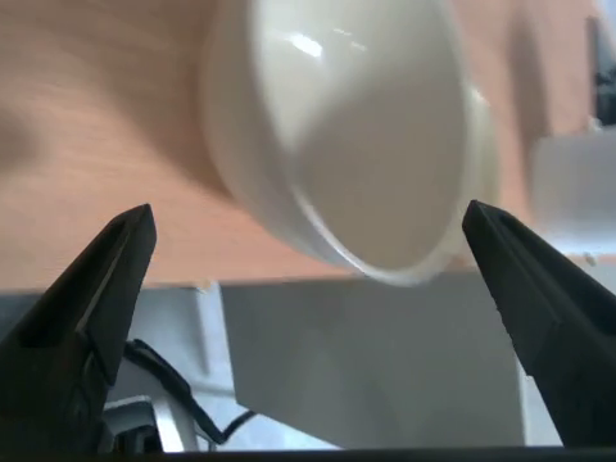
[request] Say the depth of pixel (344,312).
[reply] 28.7 inches.
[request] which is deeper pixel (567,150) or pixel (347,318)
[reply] That's pixel (347,318).
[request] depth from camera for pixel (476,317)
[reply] Estimated at 22.5 inches.
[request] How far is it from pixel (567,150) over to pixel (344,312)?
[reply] Around 16.0 inches.
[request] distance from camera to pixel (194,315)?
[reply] Roughly 40.4 inches.
